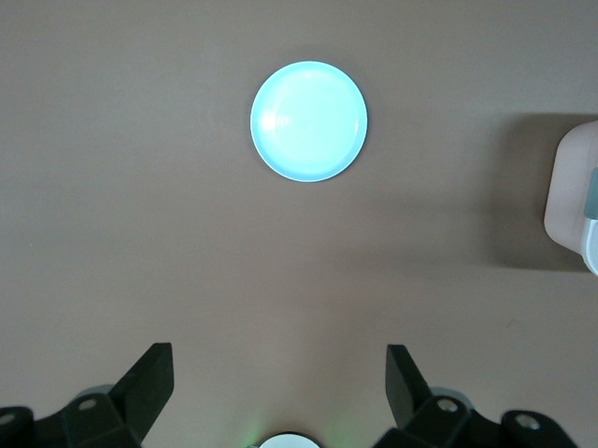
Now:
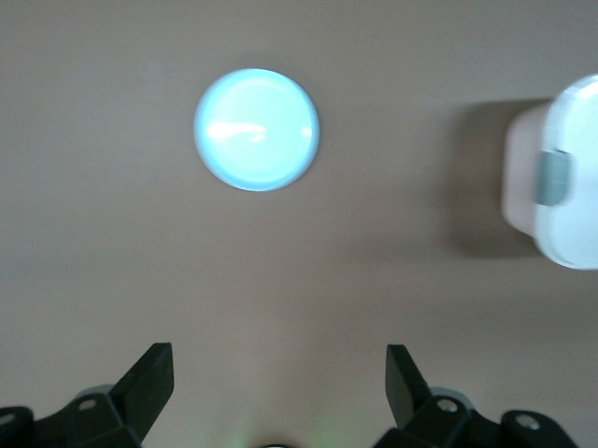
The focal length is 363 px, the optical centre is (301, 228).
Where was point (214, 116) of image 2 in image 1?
[268, 104]
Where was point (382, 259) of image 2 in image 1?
[417, 260]
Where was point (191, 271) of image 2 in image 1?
[227, 254]
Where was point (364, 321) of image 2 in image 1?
[393, 320]
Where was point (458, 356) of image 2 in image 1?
[482, 364]
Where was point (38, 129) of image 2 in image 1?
[96, 102]
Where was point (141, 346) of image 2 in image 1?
[171, 323]
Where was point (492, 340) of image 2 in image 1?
[518, 351]
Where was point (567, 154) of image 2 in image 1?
out of view
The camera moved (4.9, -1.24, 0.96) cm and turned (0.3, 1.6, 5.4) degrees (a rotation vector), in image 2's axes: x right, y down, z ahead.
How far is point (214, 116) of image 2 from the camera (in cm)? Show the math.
Same point in image 1: (268, 104)
Lens distortion: small
Corrected for the turn = (268, 104) rotated by (-0.3, -1.6, -5.4) degrees = (246, 110)
Parallax in x = 246 − 214 = 32 px
Pixels from centre = 246 − 301 = -55 px
Depth = (focal length × move right − pixels from centre × move ahead) / parallax = (363 × 4.9 − (-55) × 0.96) / 32 = (1778.7 − (-52.8)) / 32 = 1831.5 / 32 = 57.2 cm
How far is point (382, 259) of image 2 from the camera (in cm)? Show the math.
Same point in image 1: (417, 260)
Lens distortion: small
Corrected for the turn = (417, 260) rotated by (-0.3, -1.6, -5.4) degrees = (409, 251)
Parallax in x = 409 − 382 = 27 px
Pixels from centre = 409 − 301 = 108 px
Depth = (focal length × move right − pixels from centre × move ahead) / parallax = (363 × 4.9 − 108 × 0.96) / 27 = (1778.7 − 103.68) / 27 = 1675.02 / 27 = 62.0 cm
